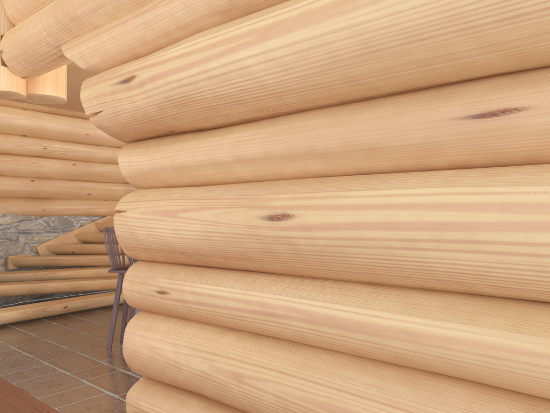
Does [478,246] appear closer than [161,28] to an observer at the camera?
Yes

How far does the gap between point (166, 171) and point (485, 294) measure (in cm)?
187

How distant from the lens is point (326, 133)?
2043mm

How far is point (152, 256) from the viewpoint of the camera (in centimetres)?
283

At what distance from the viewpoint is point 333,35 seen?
185 centimetres

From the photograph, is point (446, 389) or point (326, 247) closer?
point (446, 389)

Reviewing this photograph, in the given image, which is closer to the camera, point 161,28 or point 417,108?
point 417,108

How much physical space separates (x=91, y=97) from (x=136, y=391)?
186cm

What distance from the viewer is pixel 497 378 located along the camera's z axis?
4.99 ft

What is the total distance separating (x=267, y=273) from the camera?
2.30m

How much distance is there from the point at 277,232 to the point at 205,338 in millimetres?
777

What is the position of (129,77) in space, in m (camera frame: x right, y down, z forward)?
(-0.86, -0.76, 2.81)

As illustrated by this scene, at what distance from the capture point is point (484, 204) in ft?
4.96

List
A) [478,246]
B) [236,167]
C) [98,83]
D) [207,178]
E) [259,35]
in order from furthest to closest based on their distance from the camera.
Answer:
[98,83] > [207,178] > [236,167] > [259,35] > [478,246]

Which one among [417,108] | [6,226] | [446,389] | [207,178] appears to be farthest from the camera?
[6,226]

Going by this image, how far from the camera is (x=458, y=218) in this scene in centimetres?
155

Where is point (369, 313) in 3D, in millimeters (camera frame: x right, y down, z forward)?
(358, 405, 1810)

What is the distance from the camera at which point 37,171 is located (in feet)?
26.2

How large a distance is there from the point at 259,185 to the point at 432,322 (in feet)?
3.37

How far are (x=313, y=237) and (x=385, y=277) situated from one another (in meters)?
0.32

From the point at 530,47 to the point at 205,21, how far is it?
1694mm

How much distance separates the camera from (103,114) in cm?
303

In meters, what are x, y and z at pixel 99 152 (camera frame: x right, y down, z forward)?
(-3.24, -0.99, 8.81)
